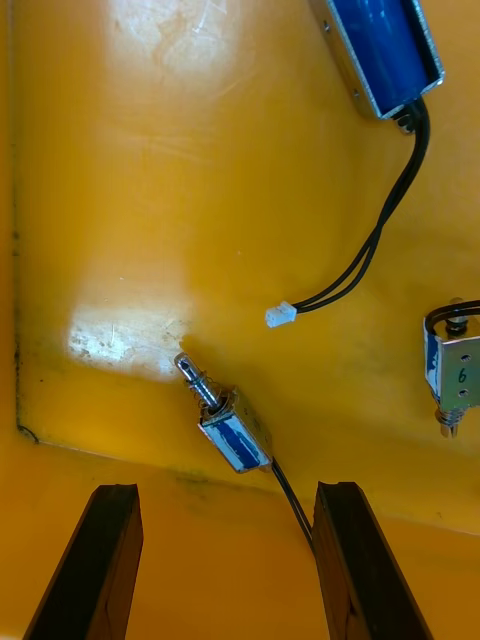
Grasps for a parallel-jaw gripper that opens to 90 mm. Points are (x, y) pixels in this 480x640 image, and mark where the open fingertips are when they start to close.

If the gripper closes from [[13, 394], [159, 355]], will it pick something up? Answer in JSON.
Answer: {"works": false, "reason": "misses"}

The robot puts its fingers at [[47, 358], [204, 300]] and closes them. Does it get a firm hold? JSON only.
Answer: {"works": false, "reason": "misses"}

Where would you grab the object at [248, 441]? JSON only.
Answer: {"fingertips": [[179, 419], [269, 384]]}

